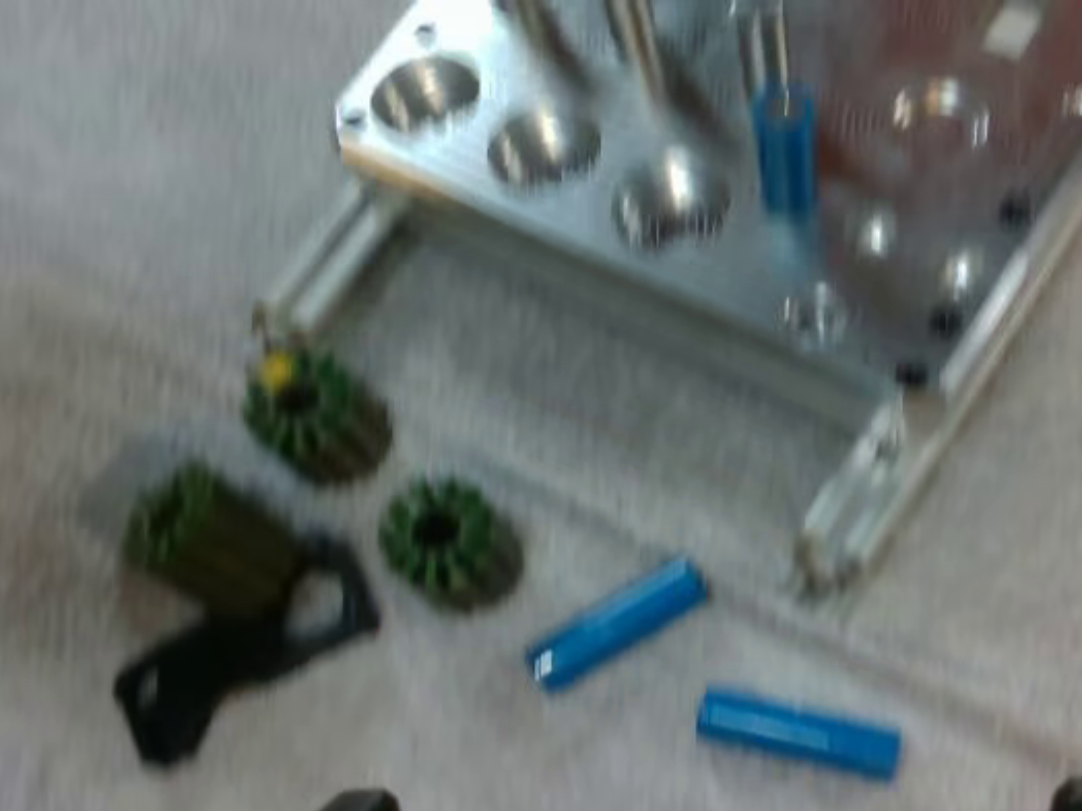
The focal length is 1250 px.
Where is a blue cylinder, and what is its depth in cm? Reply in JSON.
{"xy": [785, 108], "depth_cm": 37.8}
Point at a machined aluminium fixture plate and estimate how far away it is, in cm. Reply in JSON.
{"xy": [587, 155], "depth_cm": 43.8}
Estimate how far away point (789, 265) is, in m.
0.412
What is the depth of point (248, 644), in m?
0.436
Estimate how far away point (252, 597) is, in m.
0.426
